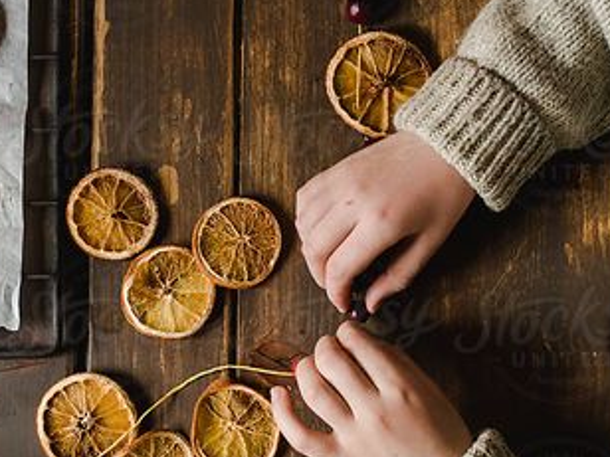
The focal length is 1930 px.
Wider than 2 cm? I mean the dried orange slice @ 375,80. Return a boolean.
true
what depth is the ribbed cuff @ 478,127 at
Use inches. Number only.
39.5
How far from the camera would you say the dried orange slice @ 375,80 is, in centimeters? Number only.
105.2
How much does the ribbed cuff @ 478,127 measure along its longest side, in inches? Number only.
2.9
